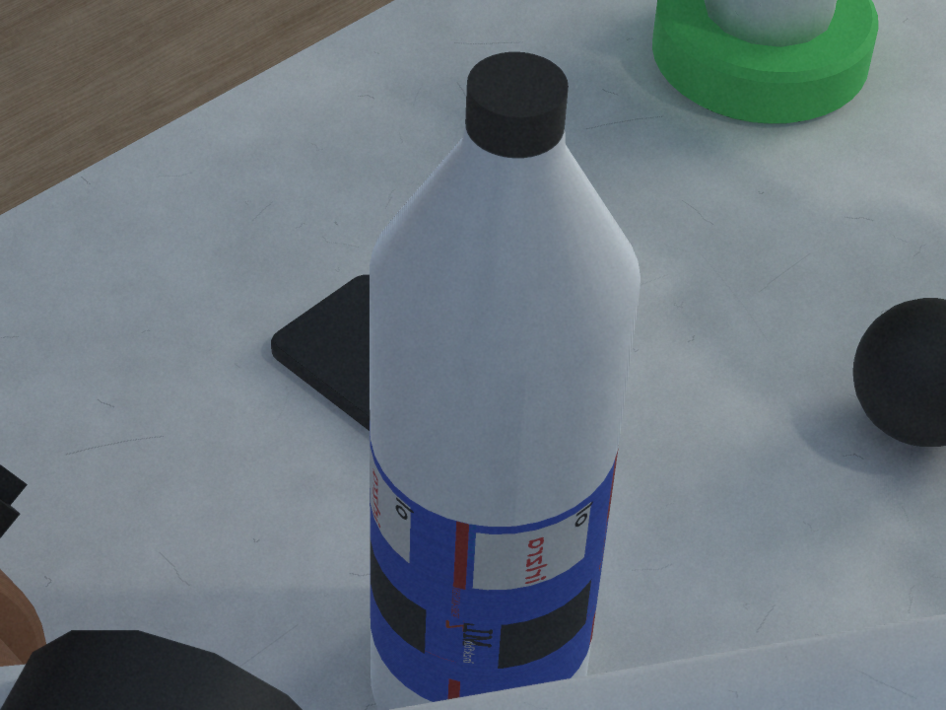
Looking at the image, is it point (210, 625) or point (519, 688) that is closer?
point (519, 688)

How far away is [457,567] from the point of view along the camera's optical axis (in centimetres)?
70.1

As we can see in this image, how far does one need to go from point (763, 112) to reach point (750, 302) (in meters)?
0.129

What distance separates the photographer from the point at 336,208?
100.9 cm

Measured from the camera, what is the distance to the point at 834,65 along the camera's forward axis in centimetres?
104.5

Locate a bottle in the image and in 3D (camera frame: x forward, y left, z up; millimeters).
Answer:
(495, 402), at (635, -7, -15)

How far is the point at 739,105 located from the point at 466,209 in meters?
0.472

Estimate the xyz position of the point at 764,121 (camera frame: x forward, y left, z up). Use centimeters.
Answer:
(105.8, -15.3, 12.2)

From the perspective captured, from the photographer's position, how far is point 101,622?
2.742ft

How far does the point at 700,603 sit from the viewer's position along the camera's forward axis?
0.853 meters

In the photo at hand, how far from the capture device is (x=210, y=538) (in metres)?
0.867

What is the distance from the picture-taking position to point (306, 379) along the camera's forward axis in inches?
36.42

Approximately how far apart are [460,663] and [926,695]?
322 millimetres

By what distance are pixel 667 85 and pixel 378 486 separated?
1.453 feet

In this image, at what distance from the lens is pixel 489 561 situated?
0.696 m

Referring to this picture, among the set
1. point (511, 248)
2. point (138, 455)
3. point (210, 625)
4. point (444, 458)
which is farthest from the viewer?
point (138, 455)

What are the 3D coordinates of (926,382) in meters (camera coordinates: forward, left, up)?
(0.870, -0.196, -0.012)

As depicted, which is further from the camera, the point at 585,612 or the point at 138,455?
the point at 138,455
